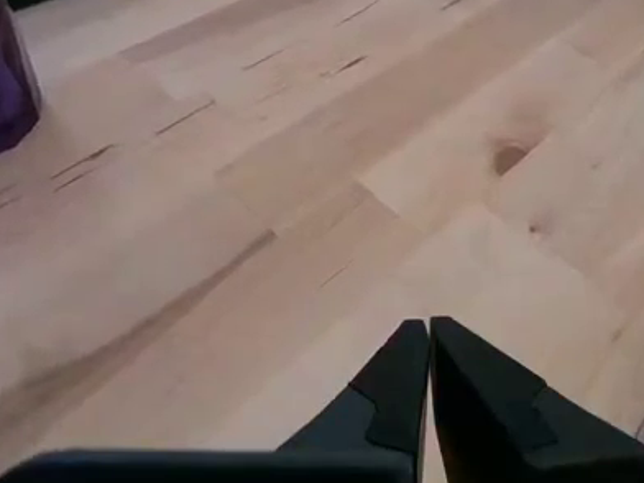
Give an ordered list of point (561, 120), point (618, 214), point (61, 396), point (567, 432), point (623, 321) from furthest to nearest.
point (561, 120)
point (618, 214)
point (623, 321)
point (61, 396)
point (567, 432)

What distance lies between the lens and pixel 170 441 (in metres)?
0.181

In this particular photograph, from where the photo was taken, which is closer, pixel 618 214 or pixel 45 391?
pixel 45 391

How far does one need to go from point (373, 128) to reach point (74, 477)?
242 millimetres

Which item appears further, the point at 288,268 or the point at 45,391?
the point at 288,268

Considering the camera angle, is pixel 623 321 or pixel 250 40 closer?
pixel 623 321

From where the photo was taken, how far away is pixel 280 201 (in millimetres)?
236

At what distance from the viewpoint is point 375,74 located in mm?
285

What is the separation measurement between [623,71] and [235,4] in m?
0.232

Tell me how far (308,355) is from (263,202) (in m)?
0.072

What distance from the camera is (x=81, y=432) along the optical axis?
0.181m

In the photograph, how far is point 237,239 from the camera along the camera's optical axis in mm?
224

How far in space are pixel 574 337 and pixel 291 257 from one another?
4.80 inches

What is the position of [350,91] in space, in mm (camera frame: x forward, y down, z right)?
(276, -77, 15)

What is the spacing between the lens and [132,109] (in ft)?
0.847

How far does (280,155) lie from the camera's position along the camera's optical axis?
0.818 feet

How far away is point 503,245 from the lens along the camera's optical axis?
0.231 metres

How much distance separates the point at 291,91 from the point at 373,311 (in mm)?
126

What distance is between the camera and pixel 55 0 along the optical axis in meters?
0.296

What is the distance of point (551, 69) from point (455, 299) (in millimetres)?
170

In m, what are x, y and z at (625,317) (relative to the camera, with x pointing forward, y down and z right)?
(0.216, 0.033, 0.131)

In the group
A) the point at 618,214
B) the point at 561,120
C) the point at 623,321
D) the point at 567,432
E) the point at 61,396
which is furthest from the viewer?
the point at 561,120

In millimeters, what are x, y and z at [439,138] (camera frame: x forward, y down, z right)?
(263, -51, 59)
